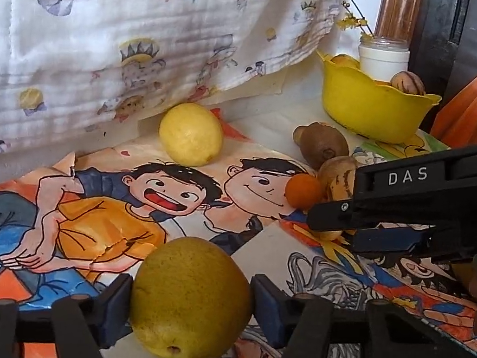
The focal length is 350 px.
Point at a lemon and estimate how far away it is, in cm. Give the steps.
Pixel: (191, 133)
Edges: (177, 104), (205, 165)
Span in the image = sqrt((205 - 177)**2 + (165 - 104)**2) = 67 px
Physical span ~ 5.9 cm
Depth = focal length * physical span / span in the image = 350 * 5.9 / 67 = 30.8 cm
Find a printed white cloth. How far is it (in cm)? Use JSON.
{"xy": [50, 14], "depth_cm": 16.0}
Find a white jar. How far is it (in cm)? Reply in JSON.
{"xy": [384, 58], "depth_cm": 41.3}
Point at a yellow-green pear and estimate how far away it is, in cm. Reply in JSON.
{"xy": [191, 298], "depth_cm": 12.3}
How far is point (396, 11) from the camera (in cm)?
50.0
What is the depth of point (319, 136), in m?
0.342
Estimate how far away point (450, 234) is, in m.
0.157
